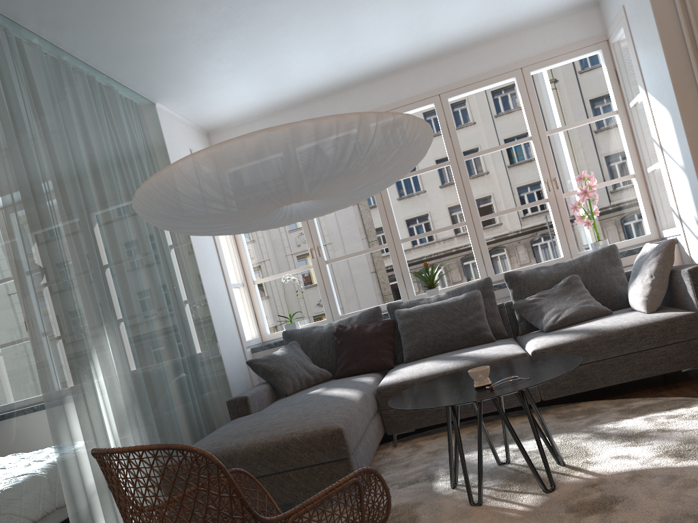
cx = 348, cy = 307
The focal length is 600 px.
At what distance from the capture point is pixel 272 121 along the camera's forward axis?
17.6ft

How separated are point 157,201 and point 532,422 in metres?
1.80

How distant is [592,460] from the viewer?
262 cm

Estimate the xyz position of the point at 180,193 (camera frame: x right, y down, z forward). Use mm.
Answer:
(-679, -458, 2425)

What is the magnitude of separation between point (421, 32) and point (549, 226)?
53778 mm

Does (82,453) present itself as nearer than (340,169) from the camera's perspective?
No

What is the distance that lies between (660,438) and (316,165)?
1911 millimetres

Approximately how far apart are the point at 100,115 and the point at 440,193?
2258 inches

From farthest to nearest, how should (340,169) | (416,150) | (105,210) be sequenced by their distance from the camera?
(105,210)
(416,150)
(340,169)

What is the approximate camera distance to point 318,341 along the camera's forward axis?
465 cm

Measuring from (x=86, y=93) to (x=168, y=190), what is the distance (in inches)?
65.7

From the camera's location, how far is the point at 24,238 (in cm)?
274

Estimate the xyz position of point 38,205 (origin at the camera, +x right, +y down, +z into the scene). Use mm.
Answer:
(-1494, -486, 2901)

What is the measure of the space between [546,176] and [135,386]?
11.7 feet

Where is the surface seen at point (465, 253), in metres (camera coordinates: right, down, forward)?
(11.38, -5.18, 58.68)

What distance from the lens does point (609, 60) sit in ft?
15.9

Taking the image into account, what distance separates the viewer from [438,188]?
5921cm

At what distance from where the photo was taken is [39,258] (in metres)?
2.81

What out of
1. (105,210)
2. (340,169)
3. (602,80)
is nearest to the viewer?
(340,169)

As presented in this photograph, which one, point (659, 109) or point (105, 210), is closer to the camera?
point (105, 210)

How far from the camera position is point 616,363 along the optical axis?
348 cm

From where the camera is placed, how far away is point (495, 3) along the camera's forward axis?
4.36 metres
